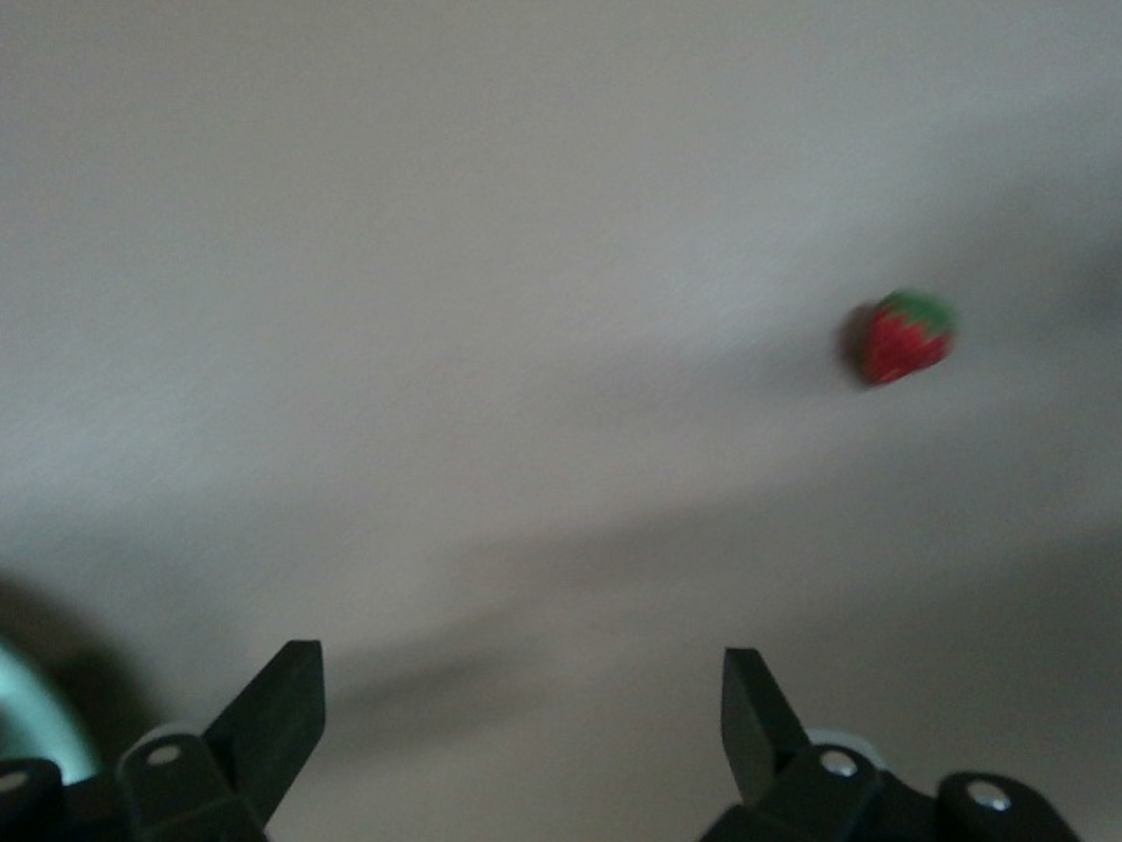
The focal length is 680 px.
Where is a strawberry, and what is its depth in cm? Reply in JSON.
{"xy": [908, 337], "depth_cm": 25.2}
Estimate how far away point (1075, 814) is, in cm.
29.7
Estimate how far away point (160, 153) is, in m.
0.241
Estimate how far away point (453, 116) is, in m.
0.254
